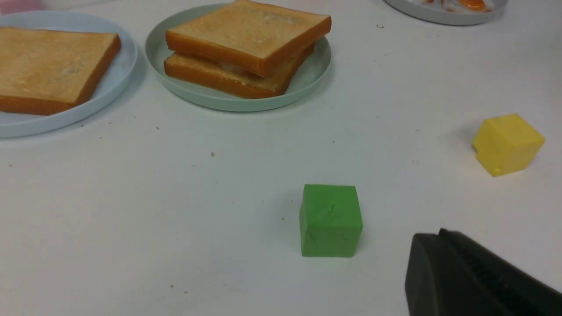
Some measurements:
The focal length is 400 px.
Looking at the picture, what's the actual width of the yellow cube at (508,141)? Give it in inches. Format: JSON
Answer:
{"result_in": 2.0}
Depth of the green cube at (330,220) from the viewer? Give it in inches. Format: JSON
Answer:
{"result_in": 9.4}
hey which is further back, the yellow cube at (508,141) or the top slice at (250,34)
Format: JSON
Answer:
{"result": "top slice"}
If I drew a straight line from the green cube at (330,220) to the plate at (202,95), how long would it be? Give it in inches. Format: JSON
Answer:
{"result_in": 6.6}
